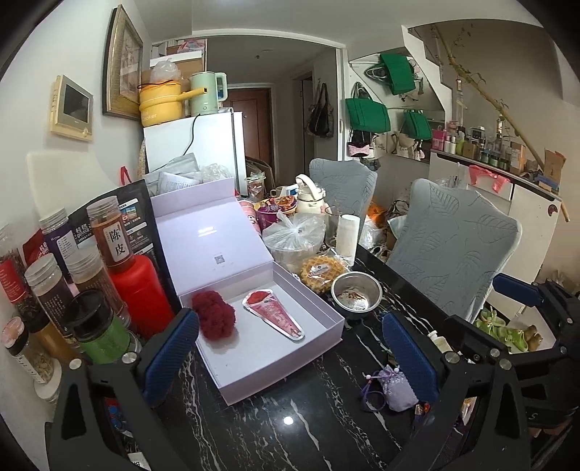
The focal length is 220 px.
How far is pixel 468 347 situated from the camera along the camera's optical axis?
90mm

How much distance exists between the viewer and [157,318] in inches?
13.17

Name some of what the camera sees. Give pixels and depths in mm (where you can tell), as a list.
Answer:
- purple drawstring sachet (395, 387): 237 mm
- red bottle (141, 294): 302 mm
- pink cone-shaped packet (277, 315): 406 mm
- bagged container (293, 236): 504 mm
- open lilac gift box (326, 326)
- red fluffy ball (214, 315): 348 mm

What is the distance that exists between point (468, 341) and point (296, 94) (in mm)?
3503

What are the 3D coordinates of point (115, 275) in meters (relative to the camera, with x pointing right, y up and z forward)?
(-0.283, -0.049, 0.282)

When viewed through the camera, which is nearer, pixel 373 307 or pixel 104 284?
pixel 104 284

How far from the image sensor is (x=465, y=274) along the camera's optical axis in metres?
0.507

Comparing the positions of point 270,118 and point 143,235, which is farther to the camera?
point 270,118

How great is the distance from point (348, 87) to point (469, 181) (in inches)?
53.71

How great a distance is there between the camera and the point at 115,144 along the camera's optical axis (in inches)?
24.05

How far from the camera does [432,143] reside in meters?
1.406

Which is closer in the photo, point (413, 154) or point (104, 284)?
point (104, 284)

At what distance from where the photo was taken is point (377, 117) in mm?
1681

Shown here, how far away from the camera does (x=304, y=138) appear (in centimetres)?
301.1

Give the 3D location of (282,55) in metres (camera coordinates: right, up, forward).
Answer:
(-0.076, 2.152, 1.843)

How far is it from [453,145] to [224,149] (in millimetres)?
1637

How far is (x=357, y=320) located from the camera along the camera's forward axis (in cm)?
40.0

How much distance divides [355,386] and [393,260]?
576mm
